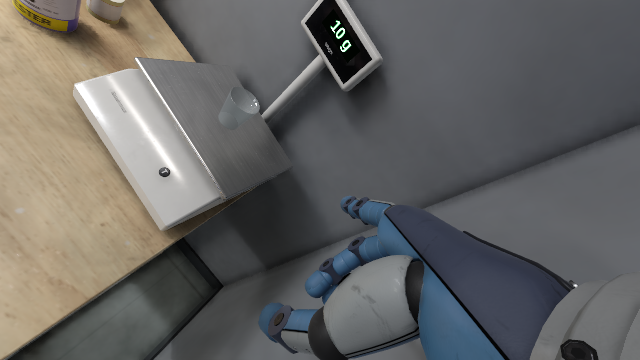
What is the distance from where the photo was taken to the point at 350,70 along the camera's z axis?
0.51 metres

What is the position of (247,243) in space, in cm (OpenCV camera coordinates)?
(-30.2, 26.5, 100.7)

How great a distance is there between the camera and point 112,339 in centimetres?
95.1

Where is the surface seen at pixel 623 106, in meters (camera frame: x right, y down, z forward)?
(0.507, -0.123, 0.403)

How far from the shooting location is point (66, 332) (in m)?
0.88

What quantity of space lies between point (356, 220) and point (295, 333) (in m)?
0.65

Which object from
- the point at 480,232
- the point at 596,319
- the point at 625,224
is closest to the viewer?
the point at 596,319

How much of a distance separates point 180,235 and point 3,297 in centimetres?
21.3

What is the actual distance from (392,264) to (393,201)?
0.60 metres

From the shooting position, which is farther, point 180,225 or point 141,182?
point 180,225

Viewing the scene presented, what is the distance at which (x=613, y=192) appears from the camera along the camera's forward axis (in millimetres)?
328

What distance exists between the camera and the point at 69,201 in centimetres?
37.9

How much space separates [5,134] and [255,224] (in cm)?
65.9

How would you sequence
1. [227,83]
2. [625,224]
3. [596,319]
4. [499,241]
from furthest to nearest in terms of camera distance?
[227,83] > [499,241] > [625,224] > [596,319]

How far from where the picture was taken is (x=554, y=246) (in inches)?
12.38

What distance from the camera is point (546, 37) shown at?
1.337 ft

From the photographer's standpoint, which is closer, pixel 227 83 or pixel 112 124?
pixel 112 124

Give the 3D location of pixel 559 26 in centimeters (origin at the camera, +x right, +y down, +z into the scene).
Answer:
(39.3, -25.2, 39.6)

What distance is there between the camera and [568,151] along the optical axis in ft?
1.50

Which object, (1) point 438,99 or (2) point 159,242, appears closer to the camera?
(2) point 159,242

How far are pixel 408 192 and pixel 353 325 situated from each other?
0.59 m

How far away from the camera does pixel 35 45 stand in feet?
1.44

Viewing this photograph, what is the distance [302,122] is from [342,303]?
0.62 meters
